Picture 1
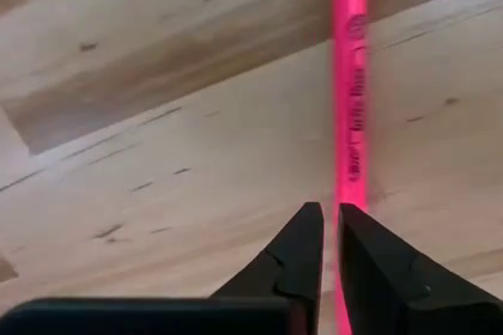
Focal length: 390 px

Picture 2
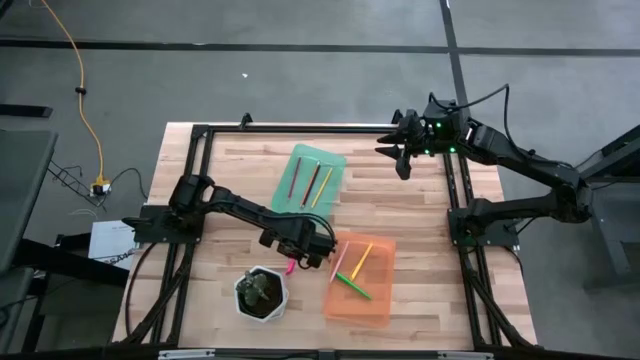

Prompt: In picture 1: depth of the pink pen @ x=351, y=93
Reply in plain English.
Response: About 11.6 cm.

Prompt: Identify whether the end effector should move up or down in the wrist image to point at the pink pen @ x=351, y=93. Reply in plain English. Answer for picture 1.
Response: That's a move up.

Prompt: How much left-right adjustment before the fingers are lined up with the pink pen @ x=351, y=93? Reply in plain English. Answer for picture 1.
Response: 0.5 cm right or so.

